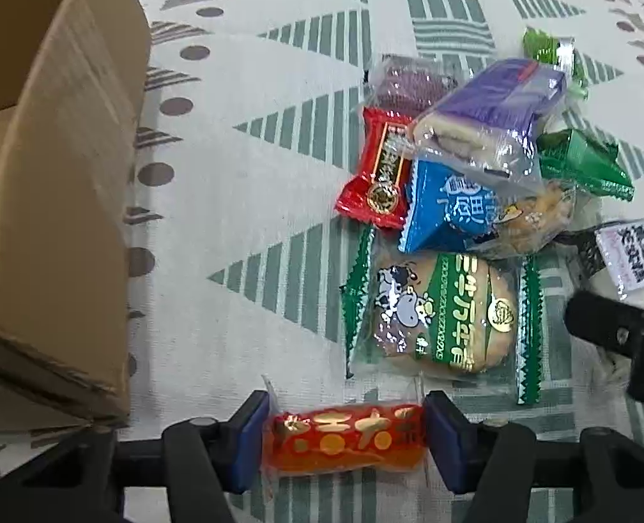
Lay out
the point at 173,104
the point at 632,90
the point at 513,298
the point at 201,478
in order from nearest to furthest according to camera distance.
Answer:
1. the point at 201,478
2. the point at 513,298
3. the point at 173,104
4. the point at 632,90

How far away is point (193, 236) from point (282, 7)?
18.3 cm

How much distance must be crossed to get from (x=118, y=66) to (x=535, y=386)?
21.6 centimetres

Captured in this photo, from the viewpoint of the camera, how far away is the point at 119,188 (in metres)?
0.171

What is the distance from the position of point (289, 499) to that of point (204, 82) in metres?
0.215

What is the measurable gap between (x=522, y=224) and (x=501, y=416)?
0.076 metres

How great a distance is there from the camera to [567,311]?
0.161 meters

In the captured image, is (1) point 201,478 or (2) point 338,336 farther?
(2) point 338,336

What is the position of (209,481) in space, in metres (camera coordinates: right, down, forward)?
(-0.020, 0.038, 0.075)

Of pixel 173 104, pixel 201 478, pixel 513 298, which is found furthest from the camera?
pixel 173 104

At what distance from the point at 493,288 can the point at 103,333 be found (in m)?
0.140

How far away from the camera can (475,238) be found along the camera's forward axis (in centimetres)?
18.0

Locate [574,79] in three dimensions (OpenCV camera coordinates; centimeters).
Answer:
(14.7, -11.0, 23.8)

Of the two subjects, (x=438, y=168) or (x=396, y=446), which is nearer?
(x=396, y=446)

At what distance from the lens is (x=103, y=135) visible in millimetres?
160

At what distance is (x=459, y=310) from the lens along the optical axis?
17.0 cm

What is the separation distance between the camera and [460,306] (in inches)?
6.70

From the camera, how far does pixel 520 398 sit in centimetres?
16.8

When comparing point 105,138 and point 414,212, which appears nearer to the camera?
point 105,138

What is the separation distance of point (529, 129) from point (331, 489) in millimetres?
156

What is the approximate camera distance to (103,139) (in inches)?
6.19

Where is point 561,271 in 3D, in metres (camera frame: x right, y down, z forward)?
(0.107, 0.003, 0.195)

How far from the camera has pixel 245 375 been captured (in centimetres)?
17.6
